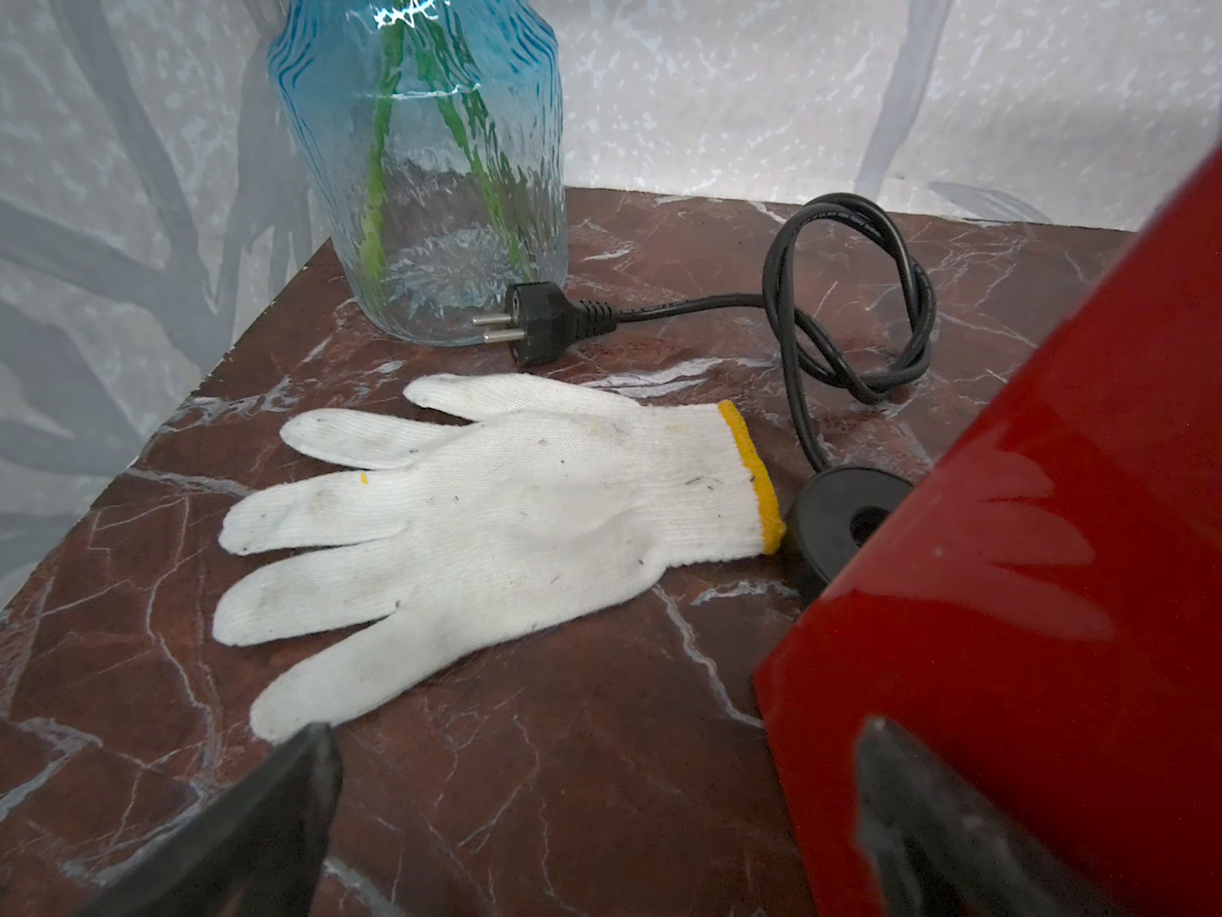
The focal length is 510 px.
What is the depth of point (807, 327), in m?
0.23
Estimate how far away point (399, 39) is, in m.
0.20
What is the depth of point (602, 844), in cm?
14.4
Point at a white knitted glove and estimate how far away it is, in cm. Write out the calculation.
Position in the image: (502, 517)
Opposite edges: (214, 611), (734, 406)
Size in pixels = √((734 - 214)² + (611 - 406)²) = 559 px
Physical size ≈ 21.2 cm
Depth = focal length × physical size / size in pixels = 510 × 21.2 / 559 = 19.3 cm
